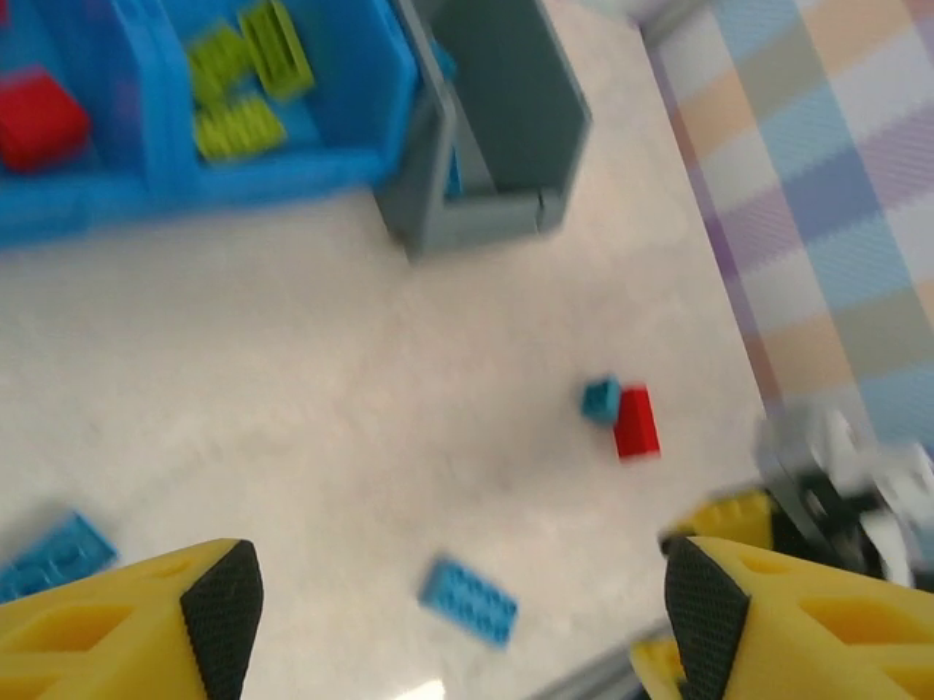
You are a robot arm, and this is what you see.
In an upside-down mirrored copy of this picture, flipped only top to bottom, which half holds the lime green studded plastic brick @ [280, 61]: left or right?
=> left
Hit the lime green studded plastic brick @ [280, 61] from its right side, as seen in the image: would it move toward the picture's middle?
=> no
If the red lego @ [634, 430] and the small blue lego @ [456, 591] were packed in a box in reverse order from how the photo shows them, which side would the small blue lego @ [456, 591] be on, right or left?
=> right
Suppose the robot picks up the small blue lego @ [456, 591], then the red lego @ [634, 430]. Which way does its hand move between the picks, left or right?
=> right
